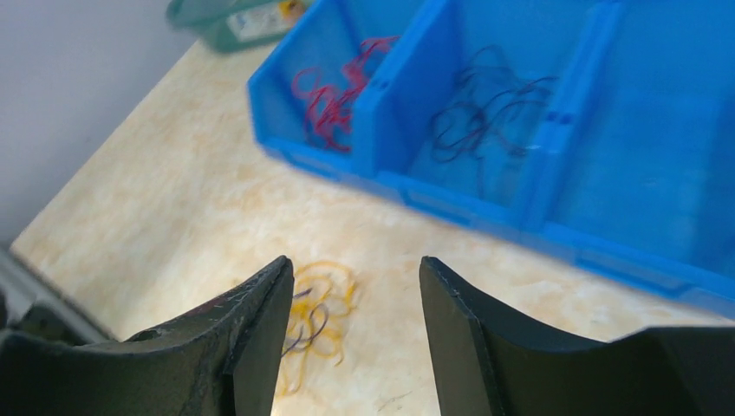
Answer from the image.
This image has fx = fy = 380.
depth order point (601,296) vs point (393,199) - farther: Point (393,199)
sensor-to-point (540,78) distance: 42.2 cm
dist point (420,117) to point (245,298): 33.7 cm
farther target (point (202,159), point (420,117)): Point (202,159)
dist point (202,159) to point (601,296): 50.6 cm
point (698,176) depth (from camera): 32.4 cm
